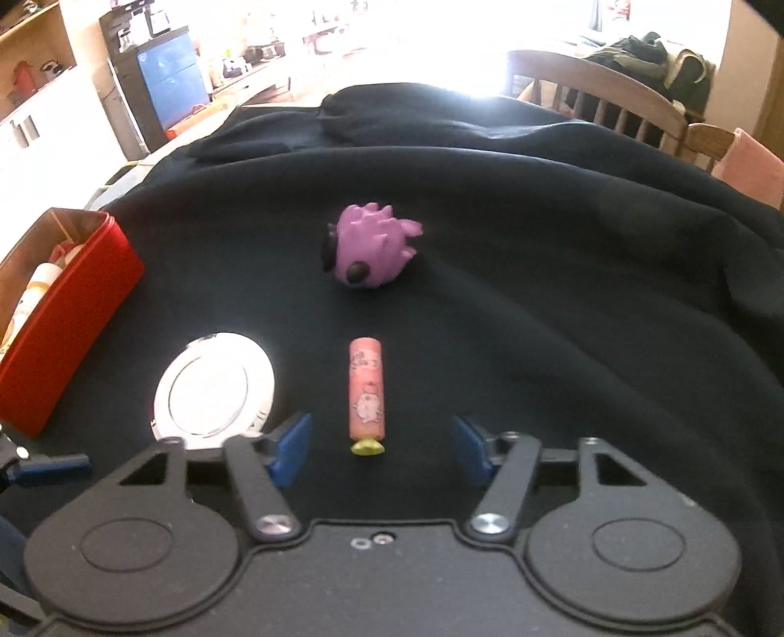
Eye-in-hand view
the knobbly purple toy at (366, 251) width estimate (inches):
2.0
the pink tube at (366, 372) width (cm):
1.7
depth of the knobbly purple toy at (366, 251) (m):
0.198
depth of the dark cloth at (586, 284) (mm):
211
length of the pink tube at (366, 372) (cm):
6.1
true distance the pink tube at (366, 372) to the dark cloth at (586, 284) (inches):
6.0
